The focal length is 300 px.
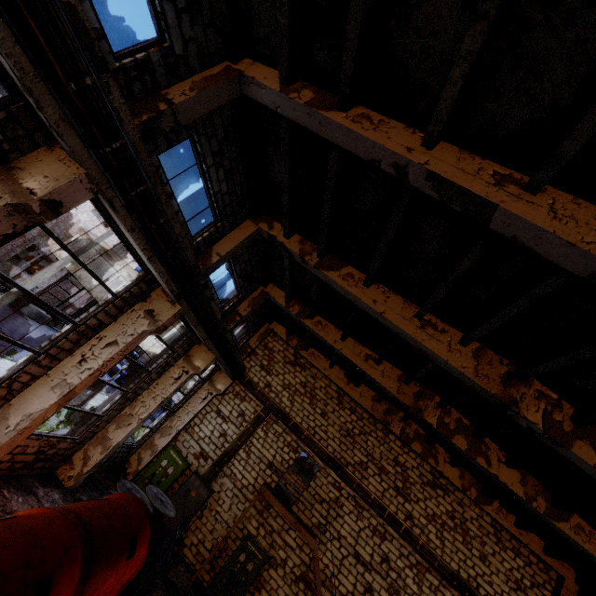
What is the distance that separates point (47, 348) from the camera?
707 centimetres

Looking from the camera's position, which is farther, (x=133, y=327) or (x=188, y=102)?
(x=133, y=327)

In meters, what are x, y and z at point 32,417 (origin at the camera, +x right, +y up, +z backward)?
(-6.20, -2.79, -6.95)

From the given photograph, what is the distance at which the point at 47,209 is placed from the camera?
14.4 feet

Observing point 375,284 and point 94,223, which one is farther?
point 94,223

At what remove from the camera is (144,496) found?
416 inches

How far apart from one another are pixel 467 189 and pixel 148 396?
12.2 meters

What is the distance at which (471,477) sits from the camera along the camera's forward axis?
14.3 m

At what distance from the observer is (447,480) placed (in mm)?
14500

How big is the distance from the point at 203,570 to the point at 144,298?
1231 cm

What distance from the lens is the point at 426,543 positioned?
13.3 meters

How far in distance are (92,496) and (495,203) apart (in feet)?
49.9

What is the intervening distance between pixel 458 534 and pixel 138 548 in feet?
44.5

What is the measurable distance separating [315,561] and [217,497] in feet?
16.5

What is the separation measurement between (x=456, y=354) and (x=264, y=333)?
11.4 m

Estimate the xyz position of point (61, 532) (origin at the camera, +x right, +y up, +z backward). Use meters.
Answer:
(-4.20, -4.16, -5.30)

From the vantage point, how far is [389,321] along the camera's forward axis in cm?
846

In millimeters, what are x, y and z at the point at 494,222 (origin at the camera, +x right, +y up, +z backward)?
(3023, 1165, -4574)

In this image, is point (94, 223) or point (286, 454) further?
point (94, 223)

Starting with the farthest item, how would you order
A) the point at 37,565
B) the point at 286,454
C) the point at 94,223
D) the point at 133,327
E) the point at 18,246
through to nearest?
1. the point at 94,223
2. the point at 18,246
3. the point at 286,454
4. the point at 133,327
5. the point at 37,565

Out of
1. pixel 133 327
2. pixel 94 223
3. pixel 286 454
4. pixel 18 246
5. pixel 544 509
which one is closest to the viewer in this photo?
pixel 133 327

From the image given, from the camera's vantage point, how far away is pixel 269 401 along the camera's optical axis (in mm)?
15969

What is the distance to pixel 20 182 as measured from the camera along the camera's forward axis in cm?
434
